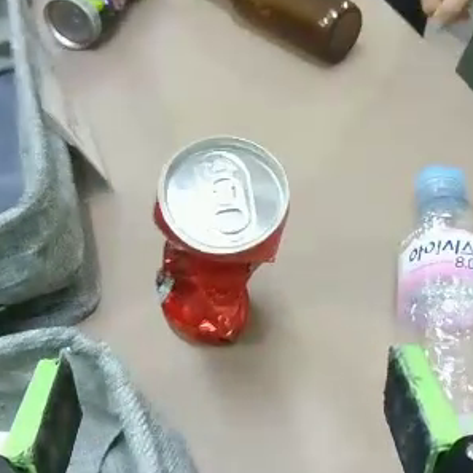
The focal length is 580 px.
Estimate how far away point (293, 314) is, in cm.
32.0
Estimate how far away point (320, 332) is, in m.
0.312
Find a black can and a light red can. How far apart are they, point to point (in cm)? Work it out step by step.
Black can: pixel (83, 11), depth ≈ 46.9 cm
Light red can: pixel (222, 193), depth ≈ 22.6 cm
Difference across the image ≈ 20.2 cm
Depth difference = 46.9 - 22.6 = 24.3 cm
Distance = √(difference across the image² + depth difference²) = √(20.2² + 24.3²) = 31.6 cm
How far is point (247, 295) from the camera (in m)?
0.303
